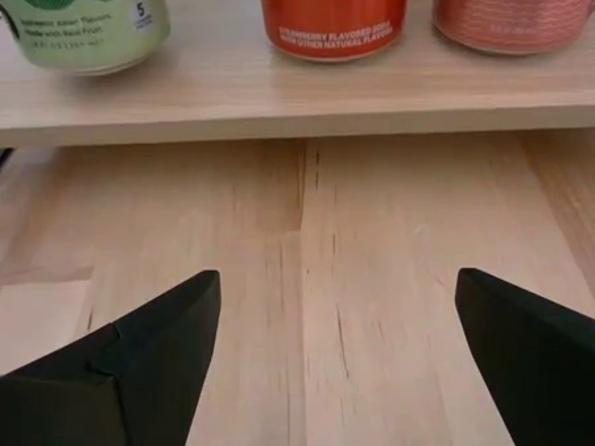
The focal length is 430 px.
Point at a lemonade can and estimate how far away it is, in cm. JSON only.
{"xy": [85, 16], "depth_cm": 16.7}
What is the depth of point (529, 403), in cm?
7.8
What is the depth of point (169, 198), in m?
0.207
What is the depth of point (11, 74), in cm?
21.4
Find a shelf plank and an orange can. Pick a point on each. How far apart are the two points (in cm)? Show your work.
Shelf plank: pixel (217, 89), depth ≈ 19.1 cm
Orange can: pixel (334, 11), depth ≈ 17.2 cm
Offset in the image plane ≈ 5.7 cm
Depth offset = 19.1 - 17.2 = 1.9 cm
Straight-line distance = √(offset in the image plane² + depth offset²) = √(5.7² + 1.9²) = 6.0 cm
